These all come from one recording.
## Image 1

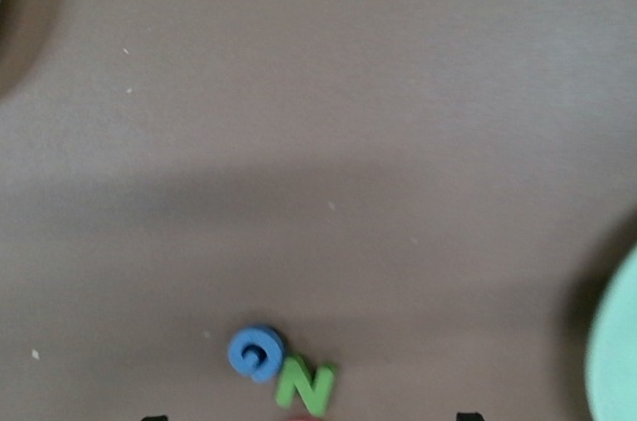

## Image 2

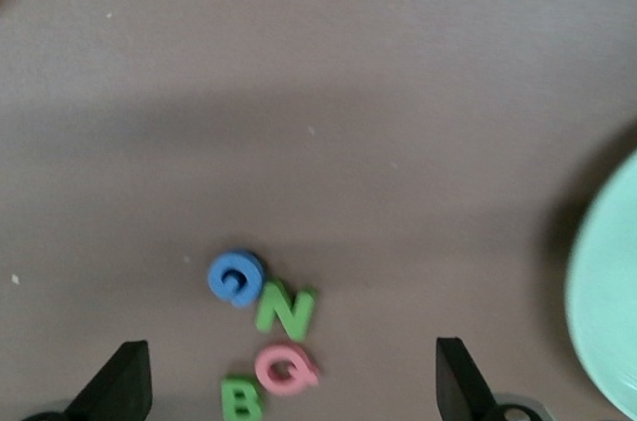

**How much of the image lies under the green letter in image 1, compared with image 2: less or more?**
less

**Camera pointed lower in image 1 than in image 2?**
no

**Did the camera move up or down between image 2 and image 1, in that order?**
up

